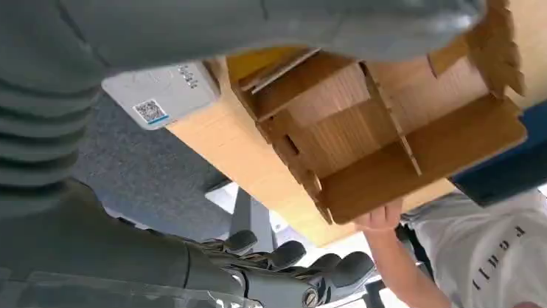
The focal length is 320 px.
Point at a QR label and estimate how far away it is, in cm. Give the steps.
Position in the image: (147, 108)
Edge pixels: (143, 102), (158, 120)
Size in pixels = √((158 − 143)² + (120 − 102)²) = 23 px
True size ≈ 2.1 cm
Depth = focal length × true size ÷ size in pixels = 320 × 2.1 ÷ 23 = 29.2 cm
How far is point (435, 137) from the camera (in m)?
0.314
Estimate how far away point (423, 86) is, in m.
0.299
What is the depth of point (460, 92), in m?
0.307
